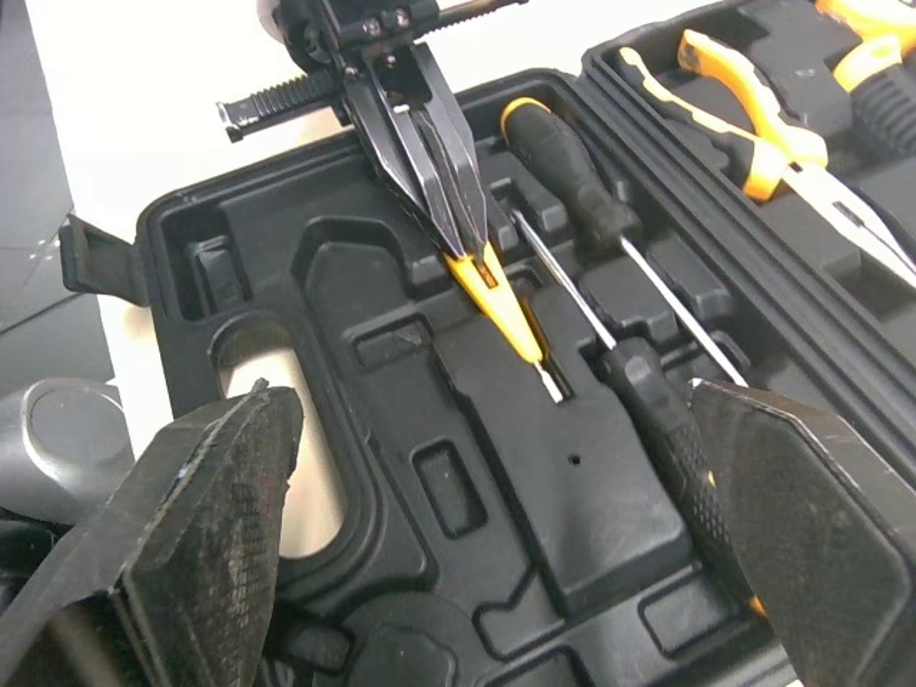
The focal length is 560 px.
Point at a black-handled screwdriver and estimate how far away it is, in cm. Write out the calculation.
Location: (631, 371)
Edge pixels: (628, 410), (671, 385)
Size in the image = √((671 - 628)² + (410 - 385)²) = 50 px
Physical size ≈ 1.5 cm
Distance from the camera = focal length · physical size / size in the image = 560 · 1.5 / 50 = 16.8 cm
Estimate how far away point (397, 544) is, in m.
0.151
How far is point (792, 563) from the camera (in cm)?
7.4
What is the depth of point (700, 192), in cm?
20.5
